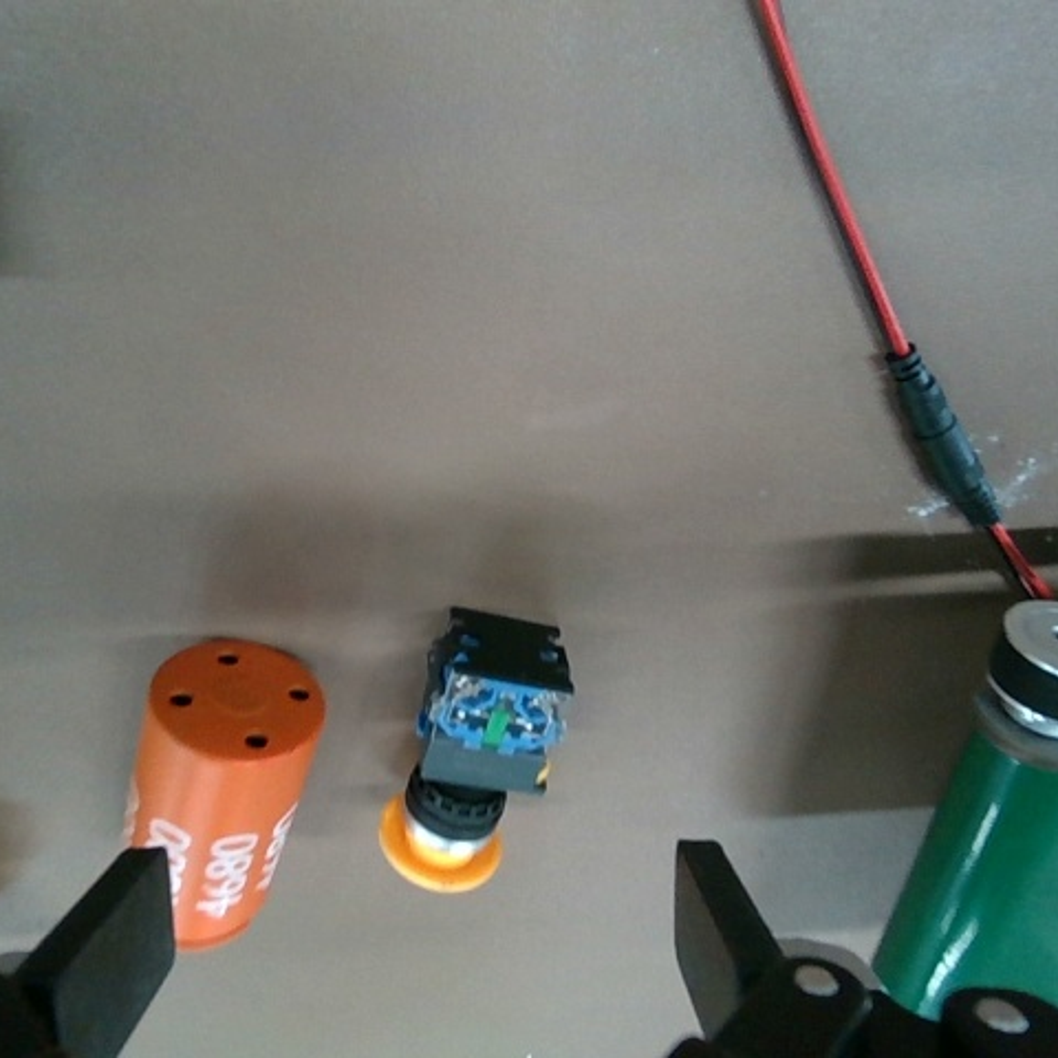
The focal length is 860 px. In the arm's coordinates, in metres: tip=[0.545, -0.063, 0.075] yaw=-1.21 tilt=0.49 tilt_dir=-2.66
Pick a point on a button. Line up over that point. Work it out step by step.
Button: pixel (481, 739)
Spot straight below the gripper: (424, 597)
Offset right in the image ≈ 0.013 m
Offset up in the image ≈ -0.027 m
Image right, in the arm's axes = (cos(yaw), sin(yaw)) = (cos(-1.21), sin(-1.21)) = (0.353, -0.936)
Image up, in the arm's axes = (-sin(yaw), cos(yaw)) = (0.936, 0.353)
Move = offset right × image right + offset up × image up = 0.013 × (0.353, -0.936) + (-0.027) × (0.936, 0.353) = (-0.021, -0.022) m
Goal = tip + move = (0.545, -0.063) + (-0.021, -0.022) = (0.524, -0.085) m
Distance to move = √((-0.021)² + (-0.022)²) = 0.030 m
Already lined up (within 0.02 m)? 0.030 ≥ 0.02, so no
